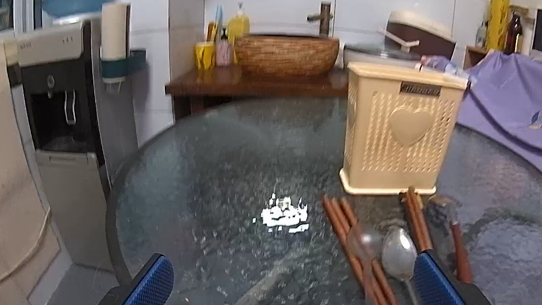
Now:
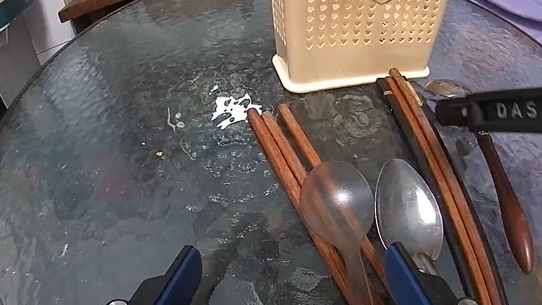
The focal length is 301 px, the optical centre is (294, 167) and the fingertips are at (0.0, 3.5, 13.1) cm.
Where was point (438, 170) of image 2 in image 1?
[422, 242]
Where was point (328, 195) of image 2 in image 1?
[359, 239]
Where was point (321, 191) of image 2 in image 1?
[356, 237]
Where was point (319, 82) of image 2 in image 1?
[366, 189]
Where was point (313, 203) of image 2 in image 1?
[351, 241]
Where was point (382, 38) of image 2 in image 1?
[405, 167]
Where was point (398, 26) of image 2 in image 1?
[415, 160]
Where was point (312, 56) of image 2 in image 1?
[364, 174]
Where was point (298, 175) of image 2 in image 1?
[346, 230]
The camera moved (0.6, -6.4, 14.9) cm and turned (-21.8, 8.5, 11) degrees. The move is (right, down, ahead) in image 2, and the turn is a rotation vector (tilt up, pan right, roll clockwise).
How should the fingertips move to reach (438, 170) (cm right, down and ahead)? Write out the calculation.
Same point in image 1: (422, 242)
Lens distortion: too large to triangulate
Depth by eye: about 16.5 cm
Right of the camera: about 8.6 cm
Down from the camera: about 0.2 cm
Offset = (right, down, depth) - fingertips = (8.6, 0.2, 16.5) - (0.0, 3.5, 13.1) = (8.6, -3.3, 3.4) cm
Would the fingertips close on that exact spot? no
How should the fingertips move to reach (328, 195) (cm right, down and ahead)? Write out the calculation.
Same point in image 1: (359, 239)
Lens distortion: small
With the camera's turn undone = (359, 239) rotated by (21.8, -8.5, -11) degrees = (314, 114)
Disparity in y = 114 - 195 = -81 px
Pixels from centre = 114 - 167 = -53 px
Depth = (focal length * move down - pixels from centre * move ahead) / disparity = (301 * (-6.4) - (-53) * 14.9) / (-81) = (-1926.4 - (-789.7)) / (-81) = -1136.7 / (-81) = 14.0 cm
Right of the camera = (x - centre x) * depth / focal length = (328 - 294) * 14.0 / 301 = 1.6 cm
Down from the camera = (y - centre y) * depth / focal length = (195 - 167) * 14.0 / 301 = 1.3 cm
Offset = (right, down, depth) - fingertips = (1.6, 1.3, 14.0) - (0.0, 3.5, 13.1) = (1.6, -2.2, 0.9) cm
Would the fingertips close on that exact spot? no
